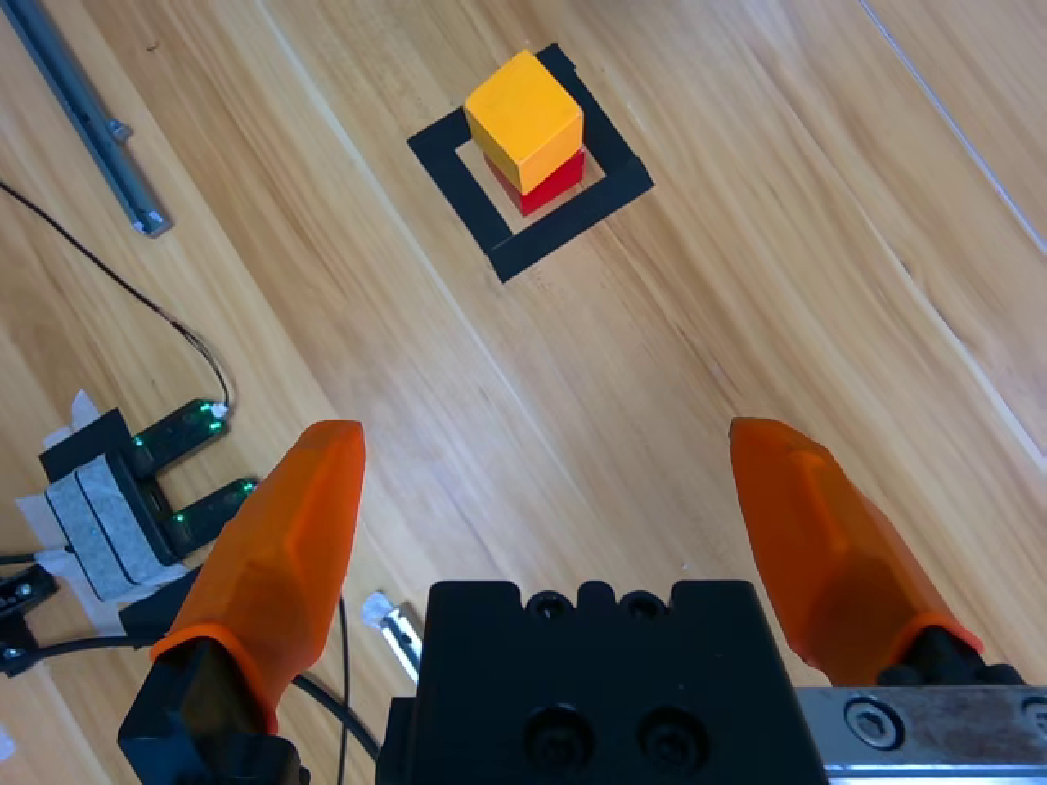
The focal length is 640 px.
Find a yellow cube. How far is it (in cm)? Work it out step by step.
Position in the image: (525, 121)
Endpoints: (489, 79), (560, 164)
Span in the image = √((560 - 489)² + (164 - 79)²) = 111 px
Real span ≈ 5.0 cm
Depth = focal length × real span / span in the image = 640 × 5.0 / 111 = 28.8 cm
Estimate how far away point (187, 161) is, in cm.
37.7
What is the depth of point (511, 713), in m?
0.067
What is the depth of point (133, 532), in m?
0.347
